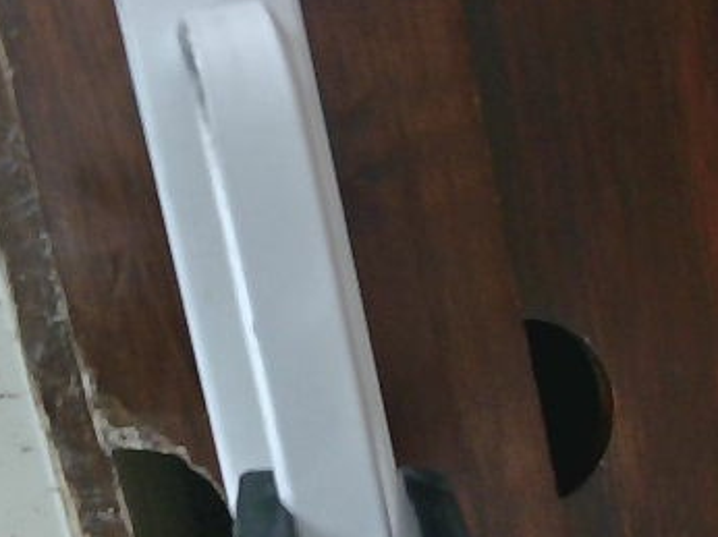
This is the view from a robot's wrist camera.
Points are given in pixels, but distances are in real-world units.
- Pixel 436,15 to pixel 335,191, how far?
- approx. 42 mm
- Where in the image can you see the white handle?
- 239,191
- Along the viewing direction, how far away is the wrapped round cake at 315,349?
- not visible
